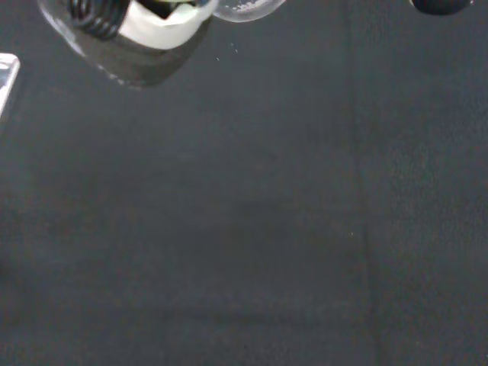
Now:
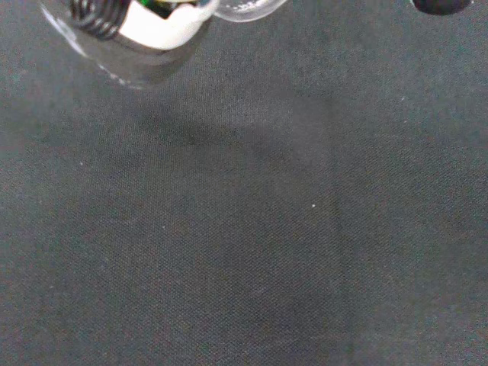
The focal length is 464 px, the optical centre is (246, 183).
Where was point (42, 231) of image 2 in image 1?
[204, 238]
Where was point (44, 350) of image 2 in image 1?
[211, 300]
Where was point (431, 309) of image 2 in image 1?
[423, 289]
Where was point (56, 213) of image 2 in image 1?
[211, 229]
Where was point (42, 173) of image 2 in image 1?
[201, 206]
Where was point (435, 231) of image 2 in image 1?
[425, 247]
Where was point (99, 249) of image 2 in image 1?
[236, 249]
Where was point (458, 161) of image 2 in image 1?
[438, 208]
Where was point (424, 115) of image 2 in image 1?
[418, 181]
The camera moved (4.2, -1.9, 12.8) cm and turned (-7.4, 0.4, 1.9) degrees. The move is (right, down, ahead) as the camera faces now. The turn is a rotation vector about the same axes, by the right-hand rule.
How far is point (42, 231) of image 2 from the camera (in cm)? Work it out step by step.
In image 1: (204, 238)
Lens distortion: small
Corrected for the turn = (204, 238) rotated by (7.4, -0.4, -1.9) degrees = (202, 179)
Disparity in x = 202 - 42 = 160 px
Pixels from centre = 202 - 246 = -44 px
Depth = (focal length * move right - pixels from centre * move ahead) / disparity = (464 * 4.2 - (-44) * 12.8) / 160 = (1948.8 - (-563.2)) / 160 = 2512 / 160 = 15.7 cm
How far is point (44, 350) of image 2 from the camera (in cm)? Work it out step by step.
In image 1: (211, 300)
Lens distortion: small
Corrected for the turn = (211, 300) rotated by (7.4, -0.4, -1.9) degrees = (211, 239)
Disparity in x = 211 - 44 = 167 px
Pixels from centre = 211 - 246 = -35 px
Depth = (focal length * move right - pixels from centre * move ahead) / disparity = (464 * 4.2 - (-35) * 12.8) / 167 = (1948.8 - (-448)) / 167 = 2396.8 / 167 = 14.4 cm
